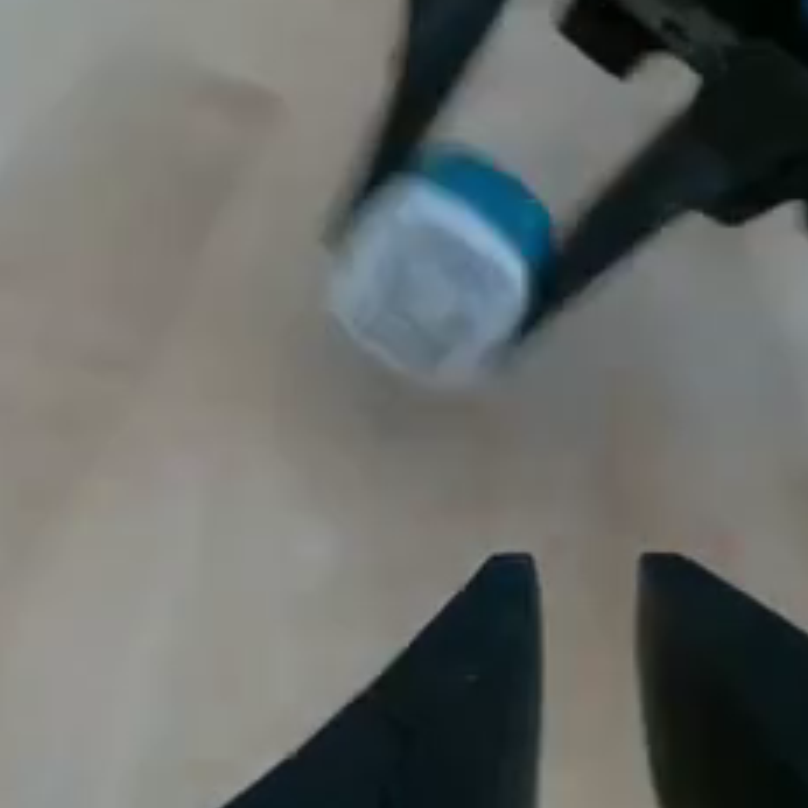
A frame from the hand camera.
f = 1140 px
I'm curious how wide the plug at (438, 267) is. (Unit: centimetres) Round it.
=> Somewhere near 3 cm.
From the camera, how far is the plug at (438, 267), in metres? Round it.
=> Depth: 0.19 m.
